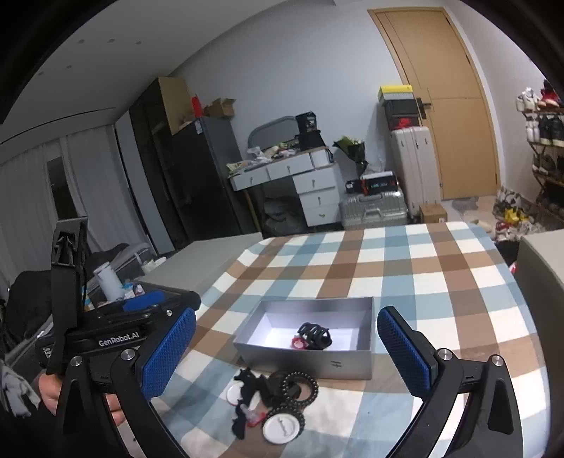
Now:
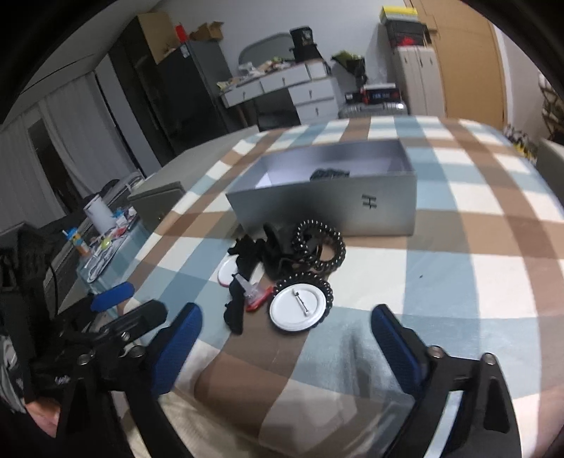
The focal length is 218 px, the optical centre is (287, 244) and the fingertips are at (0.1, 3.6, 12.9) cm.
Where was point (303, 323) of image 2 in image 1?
[284, 439]
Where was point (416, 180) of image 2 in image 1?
[371, 355]
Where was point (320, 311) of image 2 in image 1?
[295, 433]
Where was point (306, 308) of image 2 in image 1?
[286, 431]
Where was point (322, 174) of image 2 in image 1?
[307, 329]
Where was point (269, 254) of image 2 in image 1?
[264, 392]
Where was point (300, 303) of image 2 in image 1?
[282, 427]
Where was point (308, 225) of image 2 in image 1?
[292, 375]
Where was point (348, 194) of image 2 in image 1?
[321, 358]
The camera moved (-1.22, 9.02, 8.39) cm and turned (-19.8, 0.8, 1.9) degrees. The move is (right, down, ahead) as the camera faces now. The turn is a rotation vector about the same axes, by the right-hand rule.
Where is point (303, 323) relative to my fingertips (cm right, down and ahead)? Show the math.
Match in image 1: (284, 439)
Lens distortion: large, but it mostly cancels out here
With the camera's turn undone = (284, 439) rotated by (19.8, -0.8, -1.9) degrees = (286, 332)
Disparity in x = 286 − 303 = -17 px
Pixels from centre = 286 − 287 = -1 px
Depth = (focal length × move right − pixels from centre × move ahead) ÷ disparity = (218 × (-1.22) − (-1) × 8.39) ÷ (-17) = (-265.96 − (-8.39)) ÷ (-17) = -257.57 ÷ (-17) = 15.2 cm
Right of the camera ≈ 1.2 cm
Down from the camera ≈ 5.8 cm
From the fingertips = (right, down, depth) − fingertips = (1.2, 5.8, 15.2) − (0.1, 3.6, 12.9) = (1.1, 2.2, 2.3) cm
Between the fingers? no
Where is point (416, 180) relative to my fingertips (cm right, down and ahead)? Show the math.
Match in image 1: (371, 355)
Lens distortion: too large to triangulate
Depth by eye ≈ 14.3 cm
Right of the camera ≈ 10.0 cm
Down from the camera ≈ -4.9 cm
From the fingertips = (right, down, depth) − fingertips = (10.0, -4.9, 14.3) − (0.1, 3.6, 12.9) = (9.9, -8.5, 1.4) cm
Between the fingers? no
